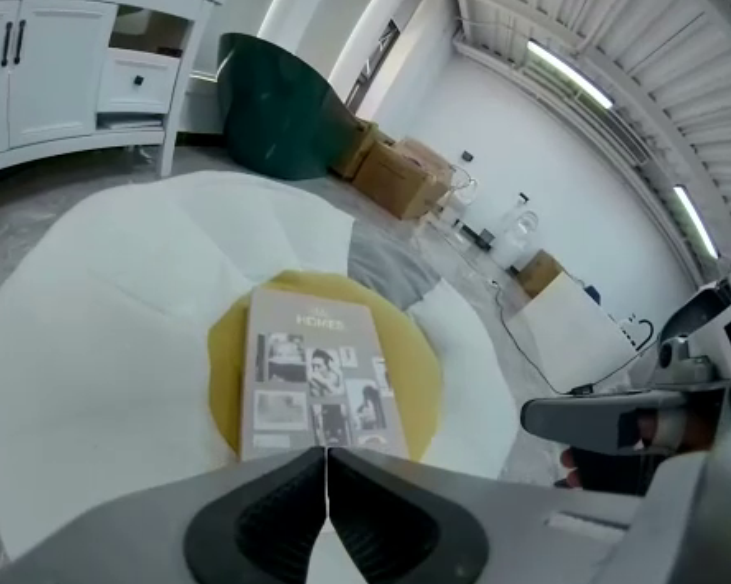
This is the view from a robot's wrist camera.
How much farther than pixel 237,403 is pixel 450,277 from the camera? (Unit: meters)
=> 1.42 meters
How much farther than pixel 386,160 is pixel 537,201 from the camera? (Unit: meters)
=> 1.46 meters
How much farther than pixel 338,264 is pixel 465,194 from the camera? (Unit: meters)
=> 2.88 meters
